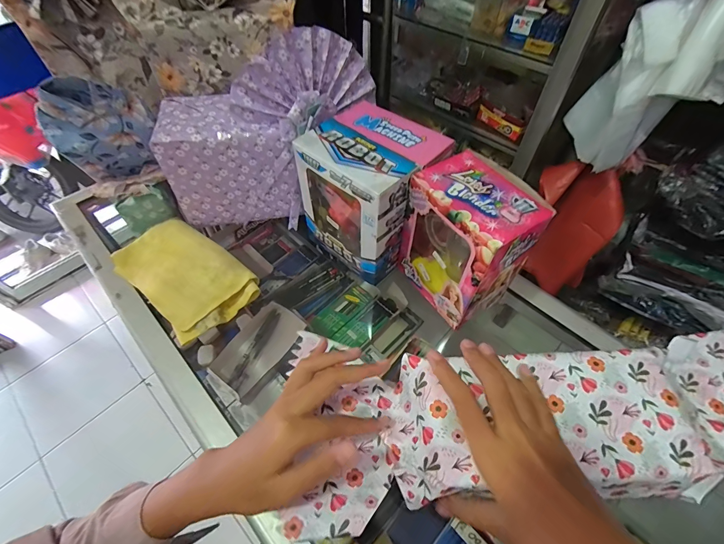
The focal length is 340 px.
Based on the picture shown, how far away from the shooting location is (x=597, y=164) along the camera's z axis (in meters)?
0.763

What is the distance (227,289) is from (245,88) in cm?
21.5

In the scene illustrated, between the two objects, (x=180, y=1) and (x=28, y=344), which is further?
(x=28, y=344)

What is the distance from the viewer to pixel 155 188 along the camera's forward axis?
16.35 inches

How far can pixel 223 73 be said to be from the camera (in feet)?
1.379

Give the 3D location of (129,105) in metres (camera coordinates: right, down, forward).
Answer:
(-0.248, -0.178, 0.363)

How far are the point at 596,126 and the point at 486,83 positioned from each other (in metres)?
0.422

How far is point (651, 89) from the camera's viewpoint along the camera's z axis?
64.8 cm

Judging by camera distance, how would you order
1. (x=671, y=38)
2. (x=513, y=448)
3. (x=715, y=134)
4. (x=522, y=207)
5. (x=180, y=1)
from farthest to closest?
(x=715, y=134) > (x=671, y=38) > (x=180, y=1) > (x=522, y=207) > (x=513, y=448)

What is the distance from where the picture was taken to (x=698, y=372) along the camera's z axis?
1.030ft

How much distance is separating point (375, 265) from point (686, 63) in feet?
2.274

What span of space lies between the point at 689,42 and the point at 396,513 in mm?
897

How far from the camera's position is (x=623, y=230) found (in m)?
1.026

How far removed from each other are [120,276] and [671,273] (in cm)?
120.8

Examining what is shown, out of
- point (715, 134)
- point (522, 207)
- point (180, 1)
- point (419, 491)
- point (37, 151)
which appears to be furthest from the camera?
point (37, 151)

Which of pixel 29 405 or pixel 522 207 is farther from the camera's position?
pixel 29 405

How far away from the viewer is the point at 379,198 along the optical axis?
307 mm

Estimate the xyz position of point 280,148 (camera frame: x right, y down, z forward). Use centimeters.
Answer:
(-9.4, -14.3, 39.3)

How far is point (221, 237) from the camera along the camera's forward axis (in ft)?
2.434

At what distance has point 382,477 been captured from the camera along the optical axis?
26.5 cm

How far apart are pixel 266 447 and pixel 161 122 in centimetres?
36.6

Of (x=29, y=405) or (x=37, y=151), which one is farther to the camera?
(x=37, y=151)

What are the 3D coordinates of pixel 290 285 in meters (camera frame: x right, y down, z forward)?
(-0.137, 0.025, 0.643)
